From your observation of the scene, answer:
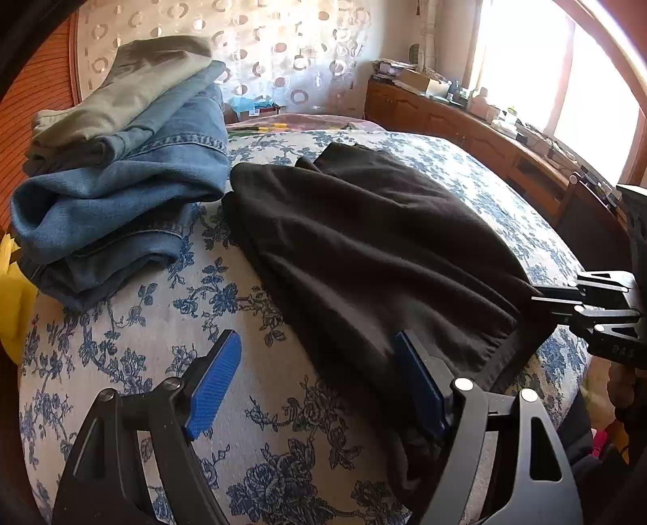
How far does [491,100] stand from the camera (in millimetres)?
1080

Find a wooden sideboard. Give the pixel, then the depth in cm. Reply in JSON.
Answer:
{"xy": [485, 133], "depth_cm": 103.9}

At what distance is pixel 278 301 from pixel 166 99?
0.18 meters

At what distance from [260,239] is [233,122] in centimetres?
194.9

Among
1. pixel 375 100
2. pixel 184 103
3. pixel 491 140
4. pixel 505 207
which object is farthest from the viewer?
pixel 375 100

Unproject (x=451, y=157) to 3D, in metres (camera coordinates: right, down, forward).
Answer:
(0.244, -0.209, 0.373)

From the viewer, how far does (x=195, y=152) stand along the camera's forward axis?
143 mm

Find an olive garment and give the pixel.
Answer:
(121, 85)

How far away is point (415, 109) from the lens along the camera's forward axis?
1444 mm

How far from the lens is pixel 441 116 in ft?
4.18

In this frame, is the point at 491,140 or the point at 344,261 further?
the point at 491,140

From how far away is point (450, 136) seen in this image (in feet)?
4.21

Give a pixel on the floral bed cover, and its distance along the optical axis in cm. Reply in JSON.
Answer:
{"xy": [154, 331], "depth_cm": 13.0}

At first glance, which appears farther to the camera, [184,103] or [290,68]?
[290,68]

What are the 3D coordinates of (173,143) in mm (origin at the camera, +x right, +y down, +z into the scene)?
(-97, -87, 133)

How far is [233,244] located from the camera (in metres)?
0.18

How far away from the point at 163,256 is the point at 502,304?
0.802 feet

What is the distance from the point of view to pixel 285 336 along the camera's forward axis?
0.458 ft

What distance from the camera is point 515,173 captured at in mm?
959

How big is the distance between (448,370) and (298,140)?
348 mm
